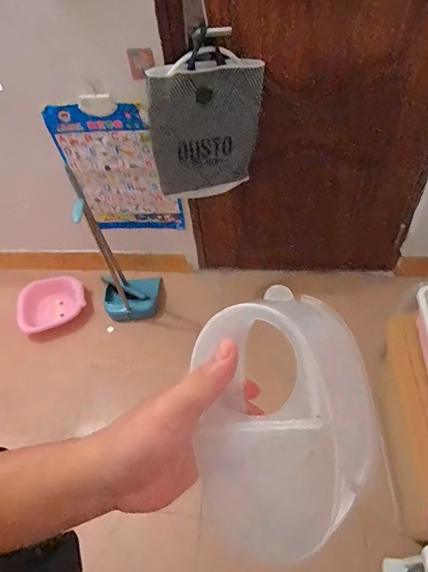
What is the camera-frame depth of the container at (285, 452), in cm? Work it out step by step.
Edges: (278, 284), (296, 563)
Real size parallel to the image plane ~ 17.6 cm
Size in the image = sqrt((296 - 278)**2 + (563 - 284)**2) = 280 px
Focal length ~ 400 px
Depth = focal length * real size / size in the image = 400 * 17.6 / 280 = 25.1 cm
